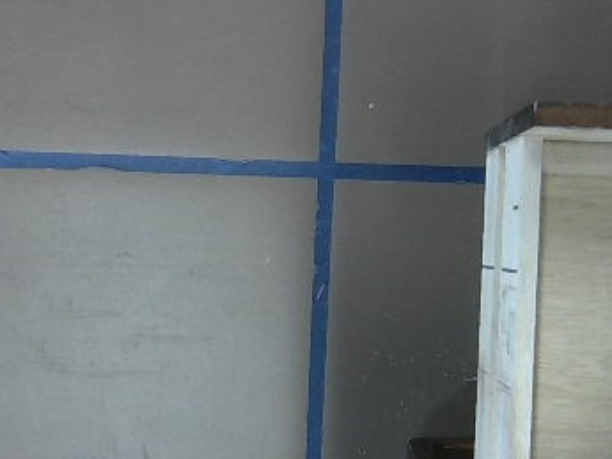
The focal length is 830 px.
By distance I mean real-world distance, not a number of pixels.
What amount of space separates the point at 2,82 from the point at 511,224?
0.303m

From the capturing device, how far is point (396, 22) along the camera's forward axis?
1.576 feet

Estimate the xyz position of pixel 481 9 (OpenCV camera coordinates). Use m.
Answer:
(0.100, -0.125, 0.480)

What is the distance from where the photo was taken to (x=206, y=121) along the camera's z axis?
484 mm

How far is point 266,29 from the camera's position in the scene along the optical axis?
18.87 inches

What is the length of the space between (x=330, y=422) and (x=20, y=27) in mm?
295

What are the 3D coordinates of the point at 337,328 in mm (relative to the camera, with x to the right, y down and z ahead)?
(19, 60, 498)

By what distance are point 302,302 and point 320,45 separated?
150mm

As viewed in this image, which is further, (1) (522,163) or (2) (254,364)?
(2) (254,364)

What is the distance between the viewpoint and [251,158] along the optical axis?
487mm

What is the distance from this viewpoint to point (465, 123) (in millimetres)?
487

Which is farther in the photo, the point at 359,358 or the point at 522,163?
the point at 359,358

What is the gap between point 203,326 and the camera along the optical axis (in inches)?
19.56

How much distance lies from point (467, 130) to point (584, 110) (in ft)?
0.551

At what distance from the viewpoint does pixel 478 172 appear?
0.489 metres

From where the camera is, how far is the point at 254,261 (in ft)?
1.618

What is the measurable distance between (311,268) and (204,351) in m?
0.082

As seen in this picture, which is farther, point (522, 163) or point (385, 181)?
point (385, 181)

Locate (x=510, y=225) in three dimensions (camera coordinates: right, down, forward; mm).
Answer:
(86, -1, 352)

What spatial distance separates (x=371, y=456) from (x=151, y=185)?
21.2 centimetres

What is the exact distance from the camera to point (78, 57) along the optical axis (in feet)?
1.573
